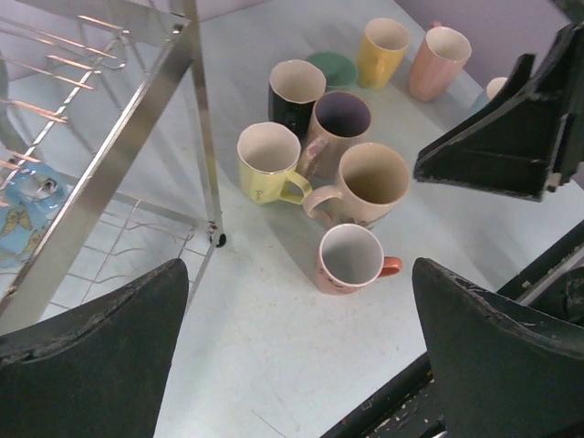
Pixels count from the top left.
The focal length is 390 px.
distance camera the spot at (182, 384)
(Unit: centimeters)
48.5 centimeters
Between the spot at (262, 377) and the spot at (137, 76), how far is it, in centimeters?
53.4 centimeters
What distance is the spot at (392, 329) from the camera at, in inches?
21.5 inches
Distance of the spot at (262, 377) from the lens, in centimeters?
49.9 centimeters
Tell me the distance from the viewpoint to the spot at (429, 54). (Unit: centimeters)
64.5 centimeters
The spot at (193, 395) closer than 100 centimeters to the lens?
yes
